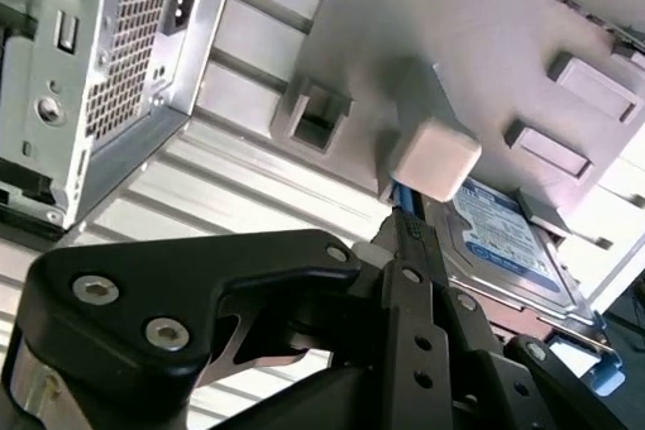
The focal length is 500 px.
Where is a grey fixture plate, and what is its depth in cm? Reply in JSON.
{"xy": [493, 37], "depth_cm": 29.7}
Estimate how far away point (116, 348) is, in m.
0.07
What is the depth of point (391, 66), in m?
0.31
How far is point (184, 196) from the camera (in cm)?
36.1
